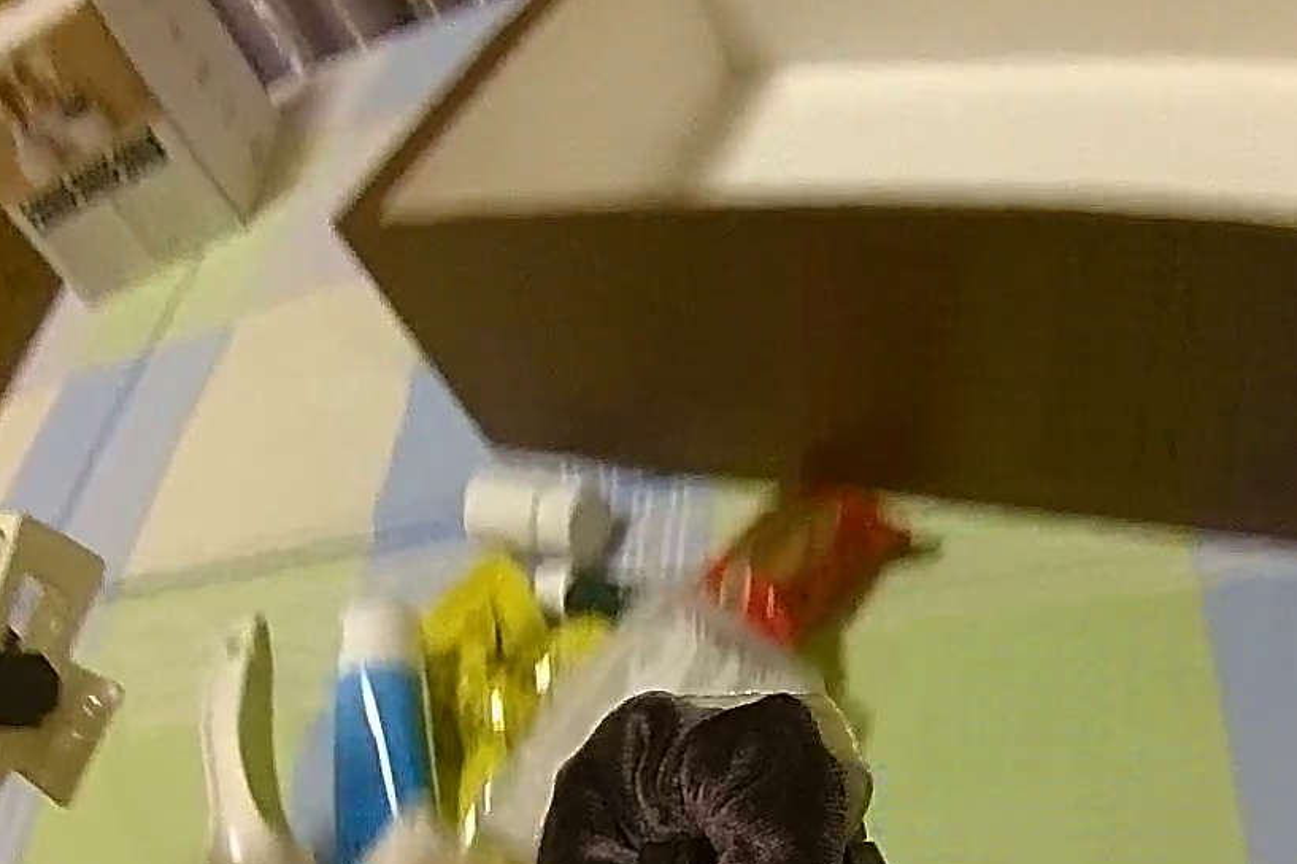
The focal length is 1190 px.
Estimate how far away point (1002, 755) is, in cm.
30.4
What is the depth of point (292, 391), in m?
0.519
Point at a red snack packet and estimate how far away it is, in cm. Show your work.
Location: (808, 553)
Edges: (762, 515), (848, 604)
Span in the image = √((848 - 762)² + (604 - 515)²) = 124 px
Physical span ≈ 3.6 cm
Depth = focal length · physical span / span in the image = 1190 · 3.6 / 124 = 34.5 cm
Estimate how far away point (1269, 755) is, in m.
0.277
